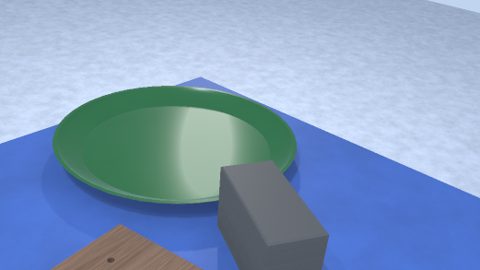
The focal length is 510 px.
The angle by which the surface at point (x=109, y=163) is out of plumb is 90°.
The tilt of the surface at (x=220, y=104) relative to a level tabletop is 31°.
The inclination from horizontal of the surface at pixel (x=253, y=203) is 0°.
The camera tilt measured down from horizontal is 28°.
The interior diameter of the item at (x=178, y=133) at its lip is 0.25 m.
